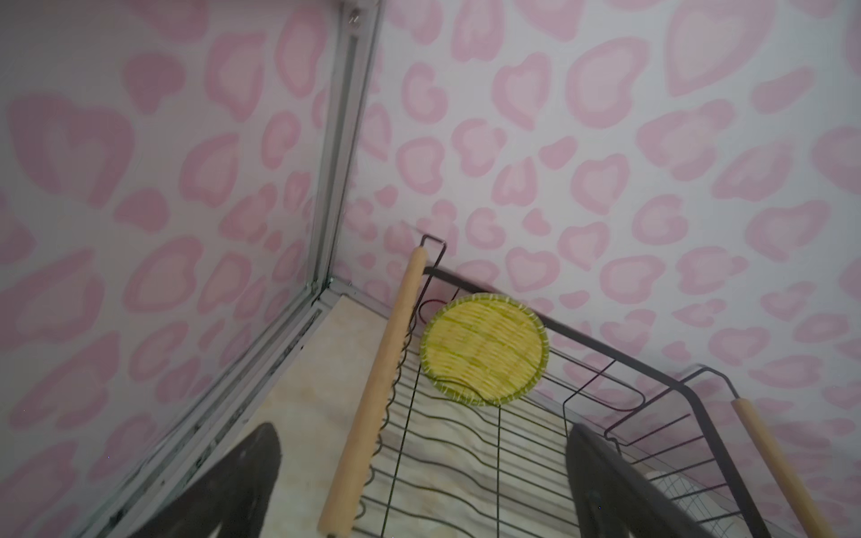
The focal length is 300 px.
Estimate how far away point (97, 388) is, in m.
0.243
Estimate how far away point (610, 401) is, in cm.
50.2
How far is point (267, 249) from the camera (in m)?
0.383
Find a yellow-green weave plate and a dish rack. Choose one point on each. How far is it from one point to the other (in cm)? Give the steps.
Yellow-green weave plate: pixel (485, 346), depth ~ 42.7 cm
Dish rack: pixel (458, 469), depth ~ 39.4 cm
Difference across the image ~ 14.9 cm
Depth difference = 42.7 - 39.4 = 3.3 cm
Straight-line distance = sqrt(difference across the image**2 + depth difference**2) = sqrt(14.9**2 + 3.3**2) = 15.3 cm
